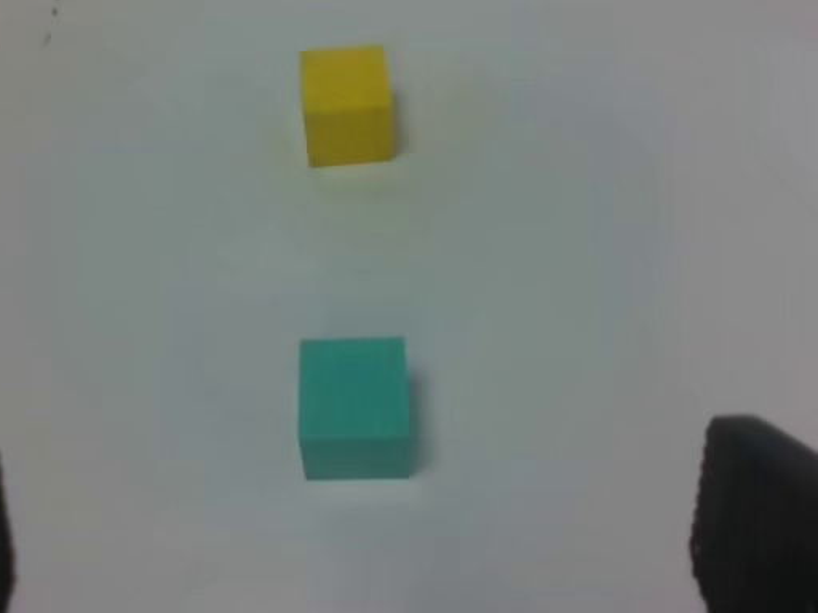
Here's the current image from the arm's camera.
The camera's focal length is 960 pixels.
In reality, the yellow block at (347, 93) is 3.7 cm wide.
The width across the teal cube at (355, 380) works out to 3.7 cm.
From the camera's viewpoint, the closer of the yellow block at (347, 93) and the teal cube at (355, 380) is the teal cube.
